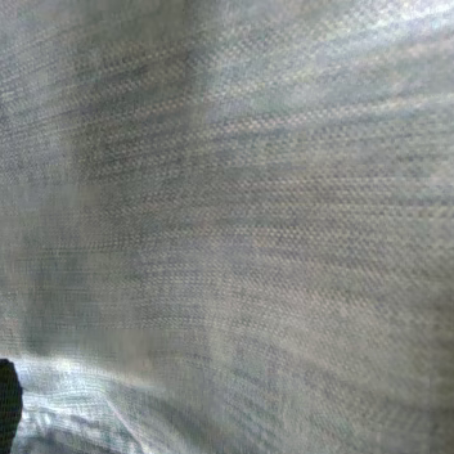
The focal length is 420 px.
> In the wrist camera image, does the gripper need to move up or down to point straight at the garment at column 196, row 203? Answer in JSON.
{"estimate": "up"}
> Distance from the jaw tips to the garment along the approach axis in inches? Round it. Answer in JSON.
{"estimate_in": 1}
